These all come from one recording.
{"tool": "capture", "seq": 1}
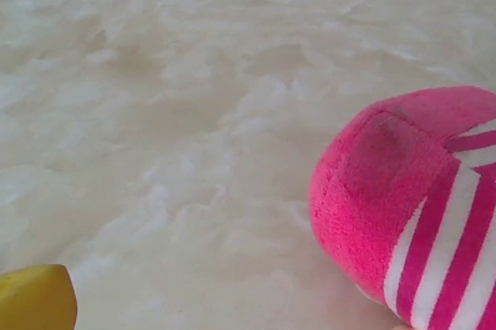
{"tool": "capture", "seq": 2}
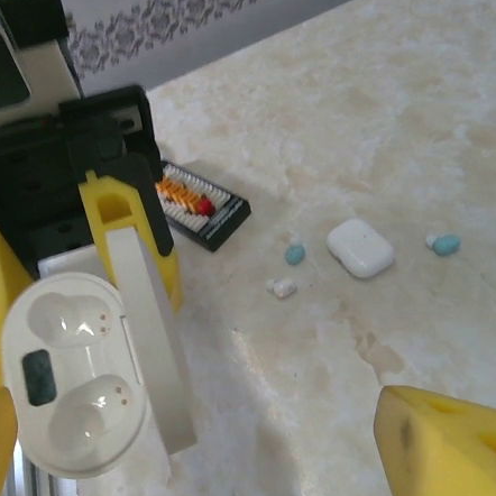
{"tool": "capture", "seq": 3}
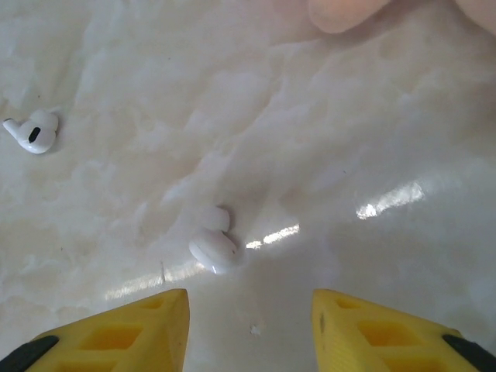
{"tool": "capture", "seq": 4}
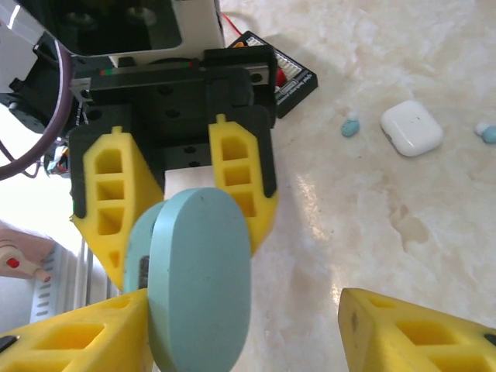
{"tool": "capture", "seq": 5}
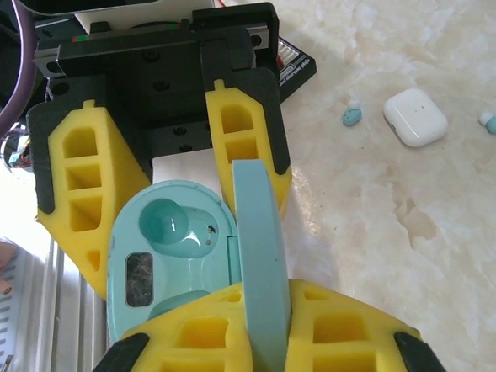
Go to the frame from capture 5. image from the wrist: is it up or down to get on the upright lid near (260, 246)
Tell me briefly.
Up, as the camera sees it.
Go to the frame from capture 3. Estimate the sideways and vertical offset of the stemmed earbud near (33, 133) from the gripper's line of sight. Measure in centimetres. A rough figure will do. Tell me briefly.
10 centimetres left and 3 centimetres up.
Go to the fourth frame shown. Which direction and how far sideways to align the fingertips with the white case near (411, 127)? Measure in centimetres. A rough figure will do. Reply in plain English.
16 centimetres right to line up with the white case near (411, 127).
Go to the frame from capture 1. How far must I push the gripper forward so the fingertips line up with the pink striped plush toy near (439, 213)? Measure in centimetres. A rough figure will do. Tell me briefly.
4 centimetres forward.
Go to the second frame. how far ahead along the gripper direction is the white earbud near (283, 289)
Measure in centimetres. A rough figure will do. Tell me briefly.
28 centimetres from the fingertips.
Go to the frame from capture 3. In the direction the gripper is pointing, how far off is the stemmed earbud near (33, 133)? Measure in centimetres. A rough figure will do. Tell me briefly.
7 centimetres from the fingertips.
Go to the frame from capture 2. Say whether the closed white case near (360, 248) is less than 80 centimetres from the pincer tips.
yes
